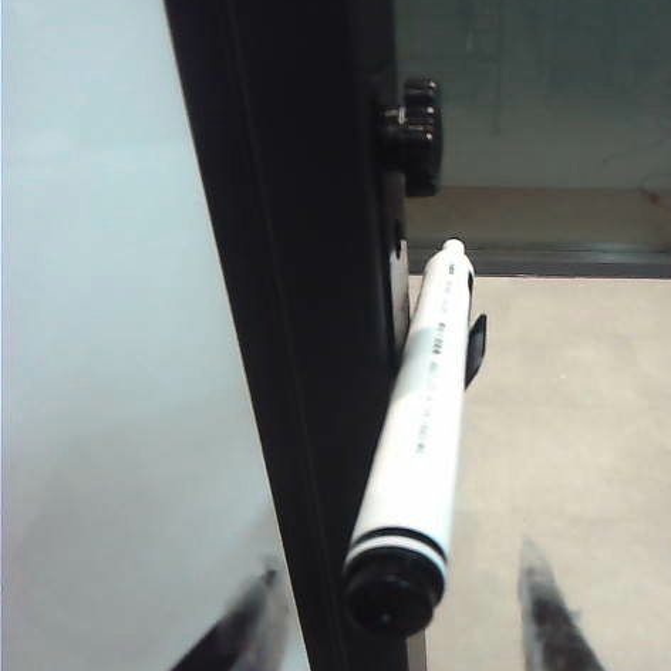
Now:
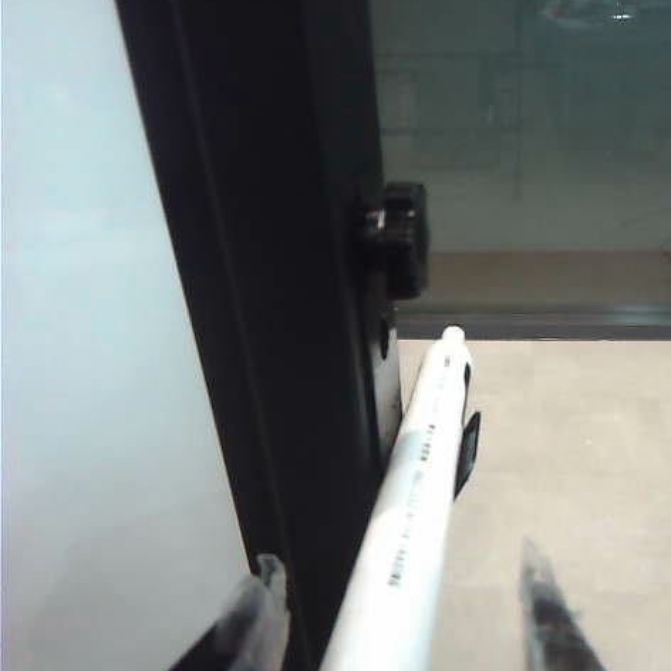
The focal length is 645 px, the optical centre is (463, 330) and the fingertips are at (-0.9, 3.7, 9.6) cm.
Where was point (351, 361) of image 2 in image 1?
[373, 257]
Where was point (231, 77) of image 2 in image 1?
out of view
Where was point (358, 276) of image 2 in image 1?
[379, 174]
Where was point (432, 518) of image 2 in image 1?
[448, 403]
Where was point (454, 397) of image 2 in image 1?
[460, 300]
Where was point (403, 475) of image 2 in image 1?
[420, 364]
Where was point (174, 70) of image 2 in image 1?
out of view
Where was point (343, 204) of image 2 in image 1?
[367, 99]
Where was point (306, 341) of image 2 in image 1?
[329, 237]
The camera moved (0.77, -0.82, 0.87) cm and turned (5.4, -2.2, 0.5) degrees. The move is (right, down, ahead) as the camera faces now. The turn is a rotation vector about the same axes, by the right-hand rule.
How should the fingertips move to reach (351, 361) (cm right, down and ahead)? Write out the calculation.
In image 1: (373, 257)
Lens distortion: small
Without the rotation = (373, 257) rotated by (-5.4, 2.2, -0.5) degrees = (398, 319)
Shift in x = 398 - 351 = 47 px
Pixels from centre = 398 - 463 = -65 px
Depth = (focal length * move right - pixels from centre * move ahead) / shift = (645 * 0.77 - (-65) * 0.87) / 47 = (496.65 - (-56.55)) / 47 = 553.2 / 47 = 11.8 cm
Right of the camera = (x - centre x) * depth / focal length = (351 - 463) * 11.8 / 645 = -2.0 cm
Down from the camera = (y - centre y) * depth / focal length = (361 - 330) * 11.8 / 645 = 0.6 cm
Offset = (right, down, depth) - fingertips = (-2.0, 0.6, 11.8) - (-0.9, 3.7, 9.6) = (-1.1, -3.1, 2.2) cm
Between the fingers? no
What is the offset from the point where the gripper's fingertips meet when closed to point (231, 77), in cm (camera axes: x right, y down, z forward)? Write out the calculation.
In image 1: out of view, so can't triangulate
Estimated depth ~ 9.4 cm
Right of the camera = (x - centre x) * depth / focal length = (231 - 463) * 9.4 / 645 = -3.4 cm
Down from the camera = (y - centre y) * depth / focal length = (77 - 330) * 9.4 / 645 = -3.7 cm
Offset = (right, down, depth) - fingertips = (-3.4, -3.7, 9.4) - (-0.9, 3.7, 9.6) = (-2.5, -7.4, -0.2) cm
Between the fingers? no
